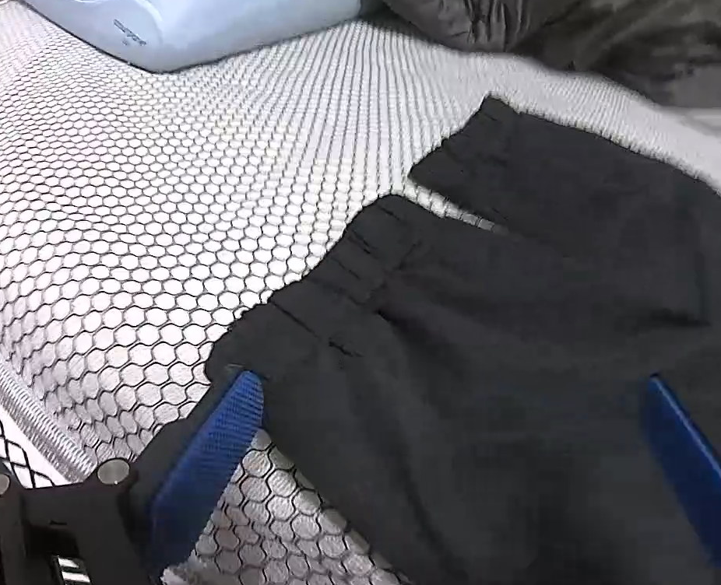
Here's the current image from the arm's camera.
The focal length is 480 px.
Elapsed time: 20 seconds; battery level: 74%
Q: Does the camera see the black pants at (540,355) at a greater distance than pixel (135,5)?
A: No
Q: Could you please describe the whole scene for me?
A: A dark garment with gathered, elastic-looking ends lies on a white surface with a black honeycomb pattern. A gripper with blue finger pads reaches in from the lower part of the view. Behind the garment are a pale blue object at the upper left and some dark, crumpled fabric at the upper right.
Q: What's the distance between pixel (633,523) and pixel (455,194)? Roughly is fine. Reply in plain English.
A: That's roughly 24 cm.
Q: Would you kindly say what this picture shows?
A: The picture shows a gripper with blue pads over a dark garment spread on a white surface with a honeycomb pattern.
Q: How far are pixel (572,97) and the black pants at (540,355) from each other? Roughly is fine. Reply in plain English.
A: About 47 cm, straight-line.
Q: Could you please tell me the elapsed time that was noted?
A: The elapsed time noted is 20 seconds.
